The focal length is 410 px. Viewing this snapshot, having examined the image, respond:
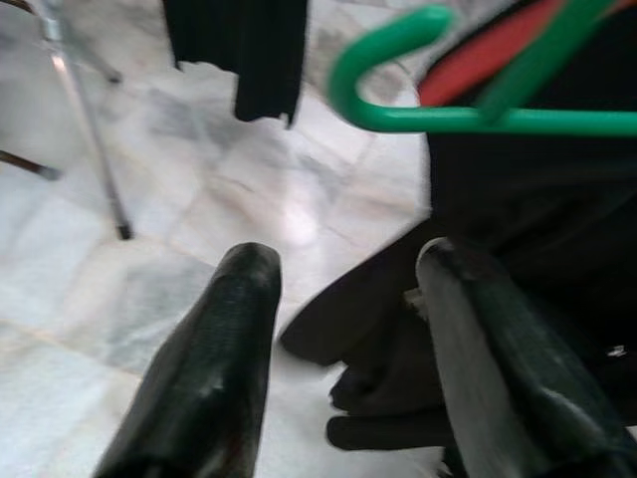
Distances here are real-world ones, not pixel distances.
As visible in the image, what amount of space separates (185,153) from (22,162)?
12.25 inches

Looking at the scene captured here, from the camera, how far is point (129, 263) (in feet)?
2.609

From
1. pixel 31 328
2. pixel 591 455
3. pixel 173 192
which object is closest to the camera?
pixel 591 455

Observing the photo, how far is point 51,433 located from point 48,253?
331 millimetres

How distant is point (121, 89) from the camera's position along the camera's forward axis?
96.1 cm

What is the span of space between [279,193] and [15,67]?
0.693 metres

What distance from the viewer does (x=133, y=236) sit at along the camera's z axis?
2.683 feet

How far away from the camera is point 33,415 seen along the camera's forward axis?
2.171ft

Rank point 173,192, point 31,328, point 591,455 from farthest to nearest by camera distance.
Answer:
point 173,192
point 31,328
point 591,455

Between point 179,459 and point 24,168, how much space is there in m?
0.963

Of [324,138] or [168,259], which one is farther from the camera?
[324,138]

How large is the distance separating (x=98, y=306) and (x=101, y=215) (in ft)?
0.630

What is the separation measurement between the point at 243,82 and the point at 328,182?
305 mm

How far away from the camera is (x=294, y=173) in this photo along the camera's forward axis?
0.938 meters

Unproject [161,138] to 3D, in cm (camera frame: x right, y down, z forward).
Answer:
(-36.8, -23.4, 91.9)

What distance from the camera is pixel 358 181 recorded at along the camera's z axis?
3.141 feet

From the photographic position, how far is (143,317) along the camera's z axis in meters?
0.757

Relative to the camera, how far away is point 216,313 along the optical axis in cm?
6.4

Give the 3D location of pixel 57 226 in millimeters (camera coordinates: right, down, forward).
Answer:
(-535, -30, 807)

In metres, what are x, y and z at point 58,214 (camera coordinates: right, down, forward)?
(-0.539, -0.055, 0.816)

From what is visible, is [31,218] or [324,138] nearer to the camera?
[31,218]

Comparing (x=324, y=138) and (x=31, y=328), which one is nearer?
(x=31, y=328)

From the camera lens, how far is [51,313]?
0.737m
